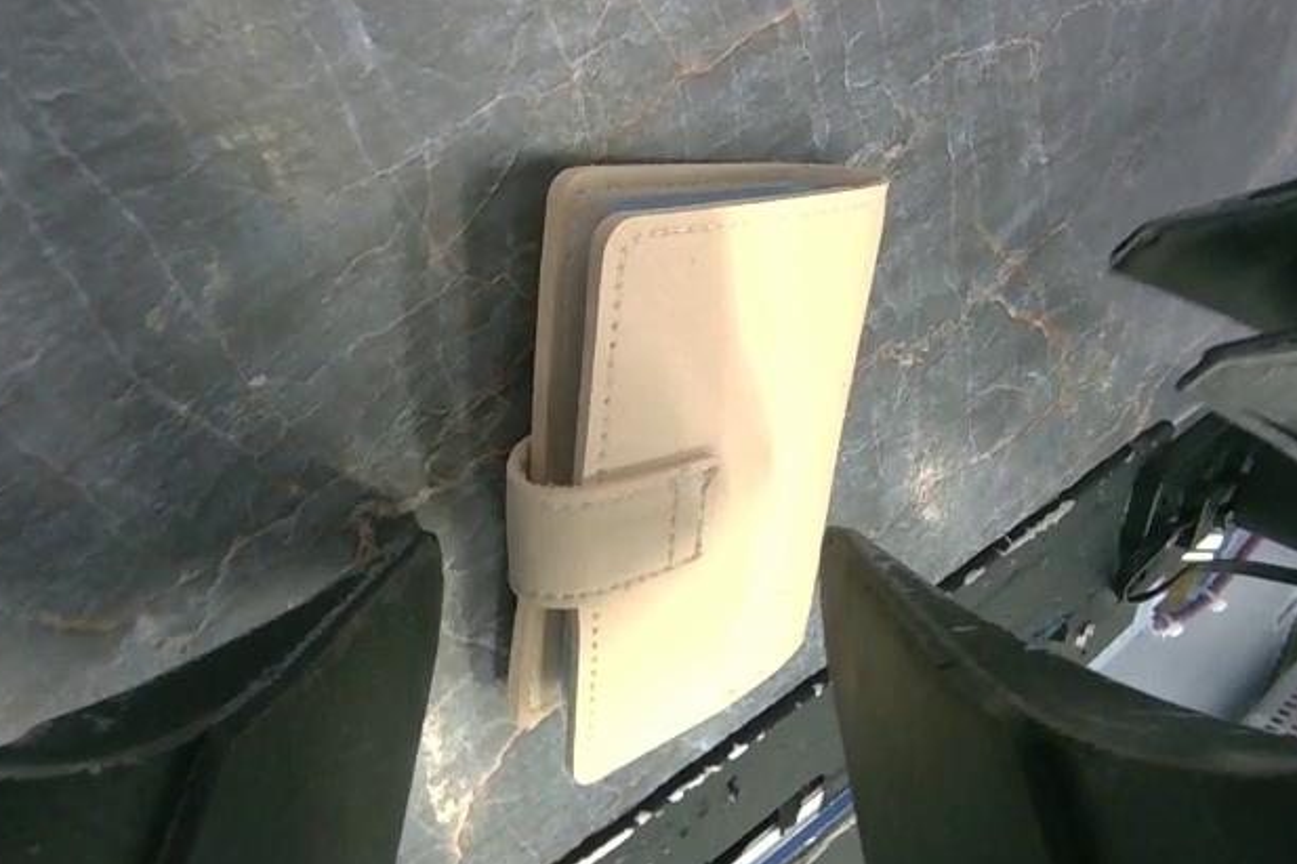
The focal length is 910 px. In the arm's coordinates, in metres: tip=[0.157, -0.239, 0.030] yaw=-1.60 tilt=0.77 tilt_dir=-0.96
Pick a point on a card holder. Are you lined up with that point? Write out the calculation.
Card holder: pixel (707, 257)
Going straight down, the gripper lands at: (626, 551)
Gap right in the picture ≈ 0.016 m
Gap up in the picture ≈ 0.046 m
Picture right, in the arm's axes = (cos(yaw), sin(yaw)) = (cos(-1.60), sin(-1.60)) = (-0.029, -1.000)
Picture up, in the arm's axes = (-sin(yaw), cos(yaw)) = (1.000, -0.029)
Move = gap right · picture right + gap up · picture up = 0.016 · (-0.029, -1.000) + 0.046 · (1.000, -0.029) = (0.046, -0.017) m
Goal = tip + move = (0.157, -0.239) + (0.046, -0.017) = (0.203, -0.256) m
Length of the move = √(0.046² + (-0.017)²) = 0.049 m
Lined up (within 0.02 m)? 0.049 ≥ 0.02, so no
